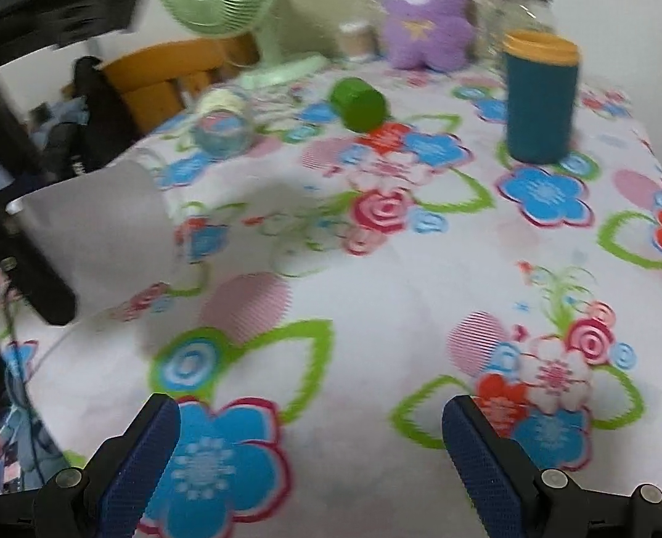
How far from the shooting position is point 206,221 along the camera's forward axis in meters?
0.308

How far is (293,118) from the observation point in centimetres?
44.2

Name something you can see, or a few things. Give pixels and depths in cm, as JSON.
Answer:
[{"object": "purple plush toy", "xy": [428, 10], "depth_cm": 43.8}, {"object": "upright teal tumbler", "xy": [540, 97], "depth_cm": 23.5}]

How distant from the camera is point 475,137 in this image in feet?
1.075

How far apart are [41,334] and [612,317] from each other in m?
0.412

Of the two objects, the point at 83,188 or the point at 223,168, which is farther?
the point at 223,168

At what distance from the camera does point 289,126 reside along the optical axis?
421 millimetres

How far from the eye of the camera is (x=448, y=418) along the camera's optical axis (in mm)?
107

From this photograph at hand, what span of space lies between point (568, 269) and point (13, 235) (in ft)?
0.890

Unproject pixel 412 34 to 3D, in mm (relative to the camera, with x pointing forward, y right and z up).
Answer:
(469, 121, 343)

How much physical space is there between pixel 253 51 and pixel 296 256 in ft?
2.172

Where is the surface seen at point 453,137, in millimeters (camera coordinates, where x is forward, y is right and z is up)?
(333, 117, 126)

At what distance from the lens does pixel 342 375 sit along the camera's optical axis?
0.591 feet

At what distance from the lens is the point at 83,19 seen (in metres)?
0.122

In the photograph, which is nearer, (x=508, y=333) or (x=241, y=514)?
(x=241, y=514)

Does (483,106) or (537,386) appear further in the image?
(483,106)

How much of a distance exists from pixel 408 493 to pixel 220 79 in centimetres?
91.9

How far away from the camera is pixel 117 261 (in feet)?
0.470
